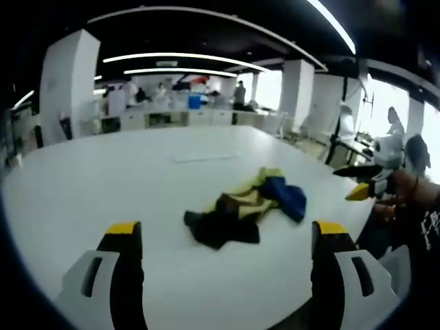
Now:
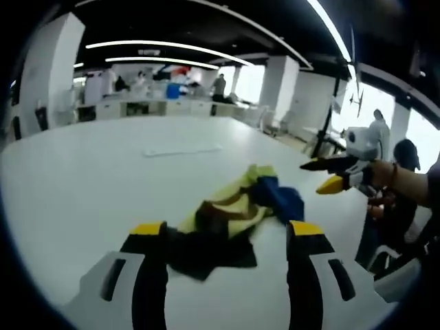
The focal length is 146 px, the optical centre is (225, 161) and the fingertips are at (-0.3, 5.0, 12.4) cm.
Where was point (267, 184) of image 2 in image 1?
[274, 183]
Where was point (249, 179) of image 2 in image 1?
[260, 179]
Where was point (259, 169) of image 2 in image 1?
[267, 171]
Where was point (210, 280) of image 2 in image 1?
[223, 250]
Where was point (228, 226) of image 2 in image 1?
[239, 209]
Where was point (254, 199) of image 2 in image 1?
[262, 194]
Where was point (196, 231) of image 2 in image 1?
[214, 211]
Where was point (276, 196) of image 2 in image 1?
[282, 193]
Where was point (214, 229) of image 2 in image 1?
[227, 210]
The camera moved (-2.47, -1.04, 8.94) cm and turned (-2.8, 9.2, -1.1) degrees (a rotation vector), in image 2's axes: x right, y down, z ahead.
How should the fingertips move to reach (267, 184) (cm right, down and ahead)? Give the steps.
Match in image 1: (274, 183)
Lens distortion: small
Without the rotation = (274, 183) rotated by (2.8, -9.2, 1.1) degrees = (248, 176)
Shift in x = 248 - 267 = -19 px
Pixels from centre = 248 - 225 = 23 px
Depth = (focal length · move right - pixels from centre · move ahead) / shift = (146 · (-2.47) - 23 · 8.94) / (-19) = (-360.62 - 205.62) / (-19) = -566.24 / (-19) = 29.8 cm
Right of the camera ≈ 9.0 cm
Down from the camera ≈ 4.9 cm
From the fingertips = (right, down, depth) - fingertips = (9.0, 4.9, 29.8) - (-0.3, 5.0, 12.4) = (9.3, -0.1, 17.4) cm
Would closing now pinch that exact spot? no
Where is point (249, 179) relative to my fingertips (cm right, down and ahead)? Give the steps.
Match in image 1: (260, 179)
Lens distortion: small
Without the rotation = (260, 179) rotated by (2.8, -9.2, 1.1) degrees = (236, 172)
Shift in x = 236 - 249 = -13 px
Pixels from centre = 236 - 225 = 11 px
Depth = (focal length · move right - pixels from centre · move ahead) / shift = (146 · (-2.47) - 11 · 8.94) / (-13) = (-360.62 - 98.34) / (-13) = -458.96 / (-13) = 35.3 cm
Right of the camera ≈ 6.0 cm
Down from the camera ≈ 4.5 cm
From the fingertips = (right, down, depth) - fingertips = (6.0, 4.5, 35.3) - (-0.3, 5.0, 12.4) = (6.3, -0.5, 22.9) cm
Would closing now pinch that exact spot? no
